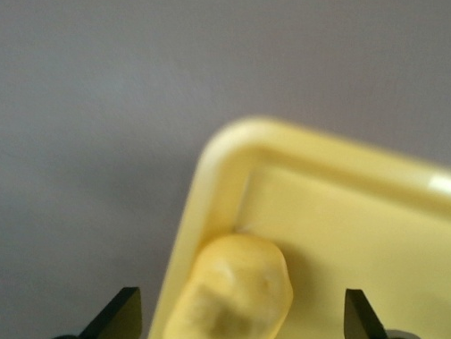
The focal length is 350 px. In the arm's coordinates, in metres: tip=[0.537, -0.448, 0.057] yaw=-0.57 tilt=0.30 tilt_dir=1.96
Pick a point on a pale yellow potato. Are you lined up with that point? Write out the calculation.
Pale yellow potato: pixel (231, 315)
Going straight down, the gripper lands at: (261, 294)
Gap right in the image ≈ -0.016 m
Gap up in the image ≈ -0.010 m
Image right, in the arm's axes = (cos(yaw), sin(yaw)) = (cos(-0.57), sin(-0.57)) = (0.842, -0.540)
Image up, in the arm's axes = (-sin(yaw), cos(yaw)) = (0.540, 0.842)
Move = gap right × image right + gap up × image up = -0.016 × (0.842, -0.540) + (-0.010) × (0.540, 0.842) = (-0.019, 0.000) m
New position = tip + move = (0.537, -0.448) + (-0.019, 0.000) = (0.518, -0.448) m
Length of the move = √((-0.019)² + 0.000²) = 0.019 m
Lined up (within 0.02 m)? 0.019 < 0.02, so yes
